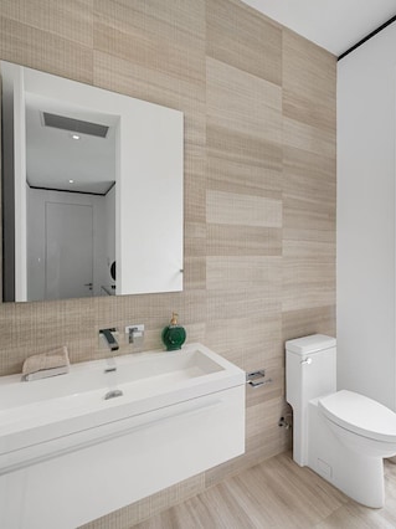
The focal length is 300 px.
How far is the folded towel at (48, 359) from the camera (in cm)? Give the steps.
Opposite edges: (22, 365), (68, 355)
Real size ≈ 19.2 cm
Size in pixels = √((68 - 22)² + (365 - 355)²) = 47 px
Distance = focal length · real size / size in pixels = 300 · 19.2 / 47 = 122.6 cm
